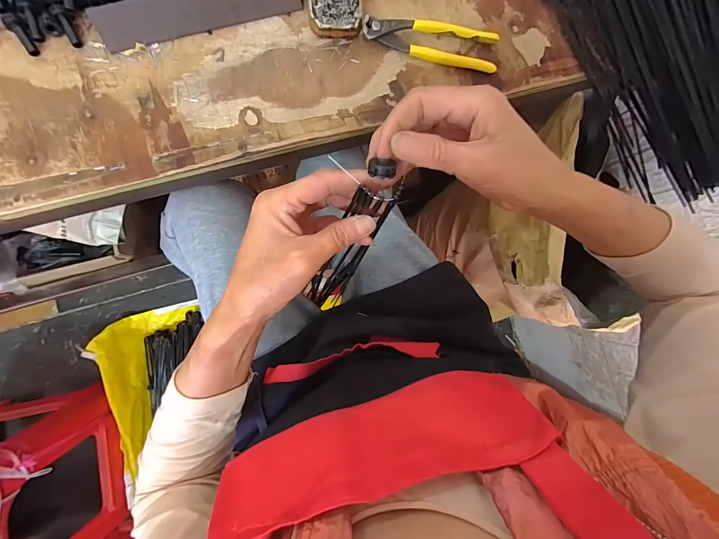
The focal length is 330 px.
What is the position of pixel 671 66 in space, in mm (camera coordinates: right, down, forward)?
(375, -244, 384)

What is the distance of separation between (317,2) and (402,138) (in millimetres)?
289

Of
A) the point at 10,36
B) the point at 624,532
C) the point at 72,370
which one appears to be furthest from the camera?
the point at 72,370

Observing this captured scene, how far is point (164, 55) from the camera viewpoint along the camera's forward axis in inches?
14.48

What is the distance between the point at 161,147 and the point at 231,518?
0.355 m

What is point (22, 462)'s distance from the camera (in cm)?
67.8

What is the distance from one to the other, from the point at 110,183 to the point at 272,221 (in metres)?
0.249

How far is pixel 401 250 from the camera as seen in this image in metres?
0.486

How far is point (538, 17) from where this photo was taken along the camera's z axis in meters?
0.410

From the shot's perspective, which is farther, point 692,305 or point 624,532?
point 692,305

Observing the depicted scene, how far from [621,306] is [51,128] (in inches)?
31.18

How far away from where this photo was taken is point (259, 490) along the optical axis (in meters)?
0.238

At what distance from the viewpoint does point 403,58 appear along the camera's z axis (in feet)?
1.297

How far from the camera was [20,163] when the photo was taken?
0.347 metres

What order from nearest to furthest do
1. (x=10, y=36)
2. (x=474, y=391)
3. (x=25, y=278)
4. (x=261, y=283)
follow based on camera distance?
(x=261, y=283) < (x=474, y=391) < (x=10, y=36) < (x=25, y=278)

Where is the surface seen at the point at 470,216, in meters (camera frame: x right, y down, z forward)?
(0.233, -0.113, 0.687)

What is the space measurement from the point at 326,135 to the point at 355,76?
8.0 cm

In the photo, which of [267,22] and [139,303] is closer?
[267,22]

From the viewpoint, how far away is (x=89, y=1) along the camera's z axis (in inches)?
13.63

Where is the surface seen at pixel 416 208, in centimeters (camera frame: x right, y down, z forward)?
(19.0, -20.2, 108.2)

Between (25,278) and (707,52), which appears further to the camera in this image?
(25,278)

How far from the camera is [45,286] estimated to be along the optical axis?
0.856 metres

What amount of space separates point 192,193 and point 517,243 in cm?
49.8
